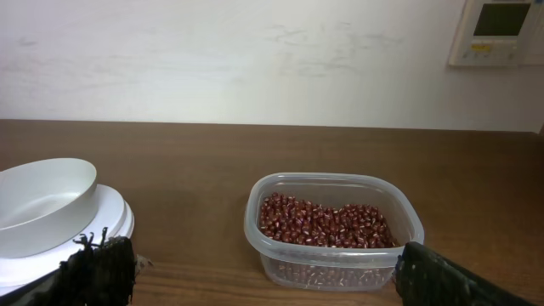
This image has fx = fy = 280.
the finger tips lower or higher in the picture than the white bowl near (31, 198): lower
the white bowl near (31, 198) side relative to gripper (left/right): left
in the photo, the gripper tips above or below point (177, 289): above
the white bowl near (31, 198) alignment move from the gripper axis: left by 28 cm, then down by 11 cm
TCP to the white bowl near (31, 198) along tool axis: 19 cm
